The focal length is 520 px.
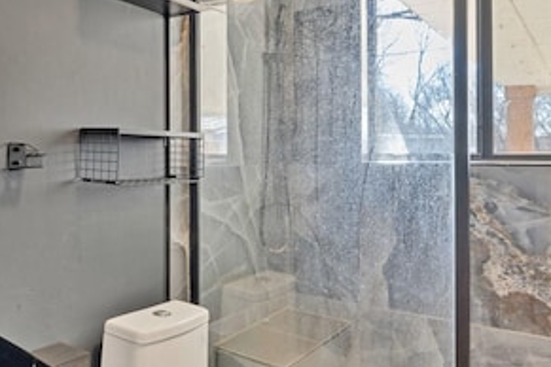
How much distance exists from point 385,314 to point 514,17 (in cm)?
150

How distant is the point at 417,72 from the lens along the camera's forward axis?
1818 millimetres

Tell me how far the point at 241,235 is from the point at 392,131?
2.43 ft

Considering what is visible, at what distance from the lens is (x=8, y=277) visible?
134 centimetres

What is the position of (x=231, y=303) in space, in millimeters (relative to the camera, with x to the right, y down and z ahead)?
(-195, 501, 2186)

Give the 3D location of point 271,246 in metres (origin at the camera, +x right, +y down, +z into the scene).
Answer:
(-0.03, 0.26, 2.18)

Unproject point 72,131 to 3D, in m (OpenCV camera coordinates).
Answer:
(-0.64, -0.17, 1.55)

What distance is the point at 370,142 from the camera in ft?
6.31

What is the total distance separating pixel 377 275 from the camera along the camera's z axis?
1934mm

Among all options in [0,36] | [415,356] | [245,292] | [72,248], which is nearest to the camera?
[0,36]

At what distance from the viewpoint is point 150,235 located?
1.91 metres

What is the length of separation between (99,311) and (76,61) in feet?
2.74

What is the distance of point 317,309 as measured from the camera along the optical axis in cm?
208

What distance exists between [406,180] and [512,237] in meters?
0.90

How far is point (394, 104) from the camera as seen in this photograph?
187 centimetres

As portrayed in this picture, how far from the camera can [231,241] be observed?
86.8 inches

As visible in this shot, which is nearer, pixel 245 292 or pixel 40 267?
pixel 40 267

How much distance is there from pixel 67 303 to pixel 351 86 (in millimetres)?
1234

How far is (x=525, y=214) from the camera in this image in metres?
2.50

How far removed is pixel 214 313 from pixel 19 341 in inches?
35.4

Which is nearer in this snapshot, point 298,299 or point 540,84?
point 298,299

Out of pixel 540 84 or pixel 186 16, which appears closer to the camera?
pixel 186 16

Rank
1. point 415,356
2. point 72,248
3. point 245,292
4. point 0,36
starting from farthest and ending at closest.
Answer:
point 245,292 > point 415,356 > point 72,248 > point 0,36
